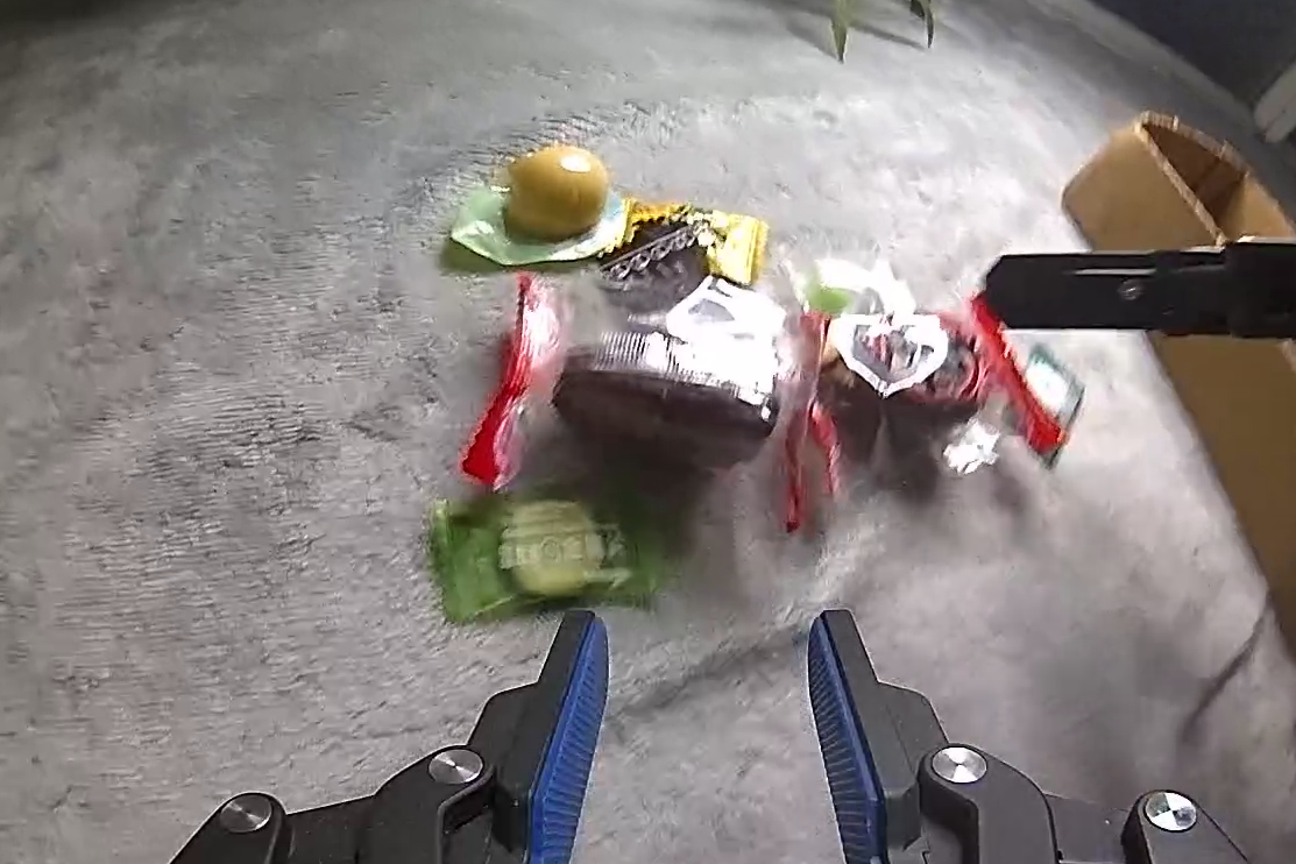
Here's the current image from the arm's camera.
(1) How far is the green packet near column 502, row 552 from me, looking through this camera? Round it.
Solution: around 15 cm
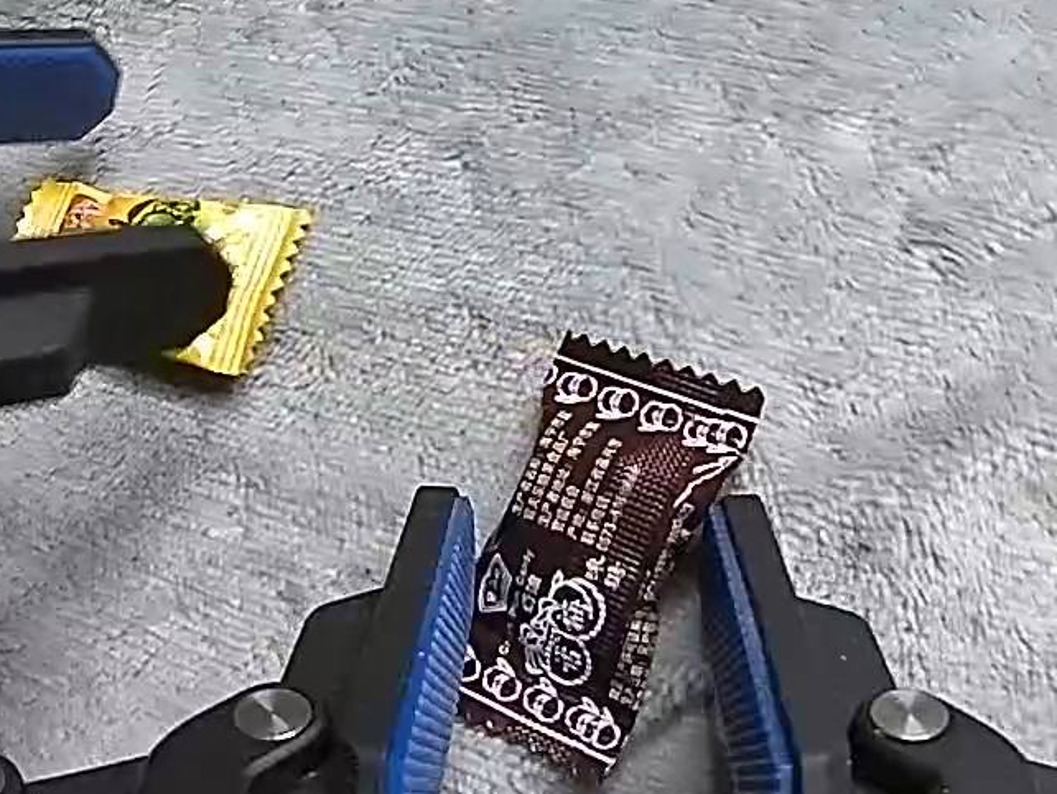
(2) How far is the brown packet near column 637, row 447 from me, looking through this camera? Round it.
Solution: around 12 cm
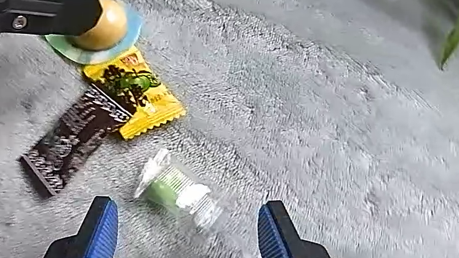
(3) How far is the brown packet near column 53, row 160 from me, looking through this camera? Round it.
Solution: around 15 cm
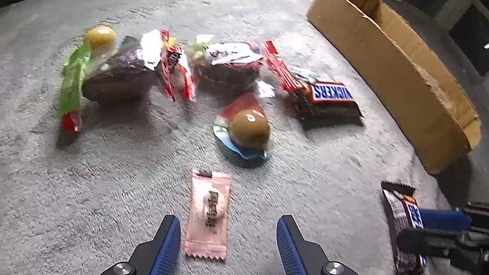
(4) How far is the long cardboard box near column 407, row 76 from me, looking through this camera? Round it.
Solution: around 19 cm
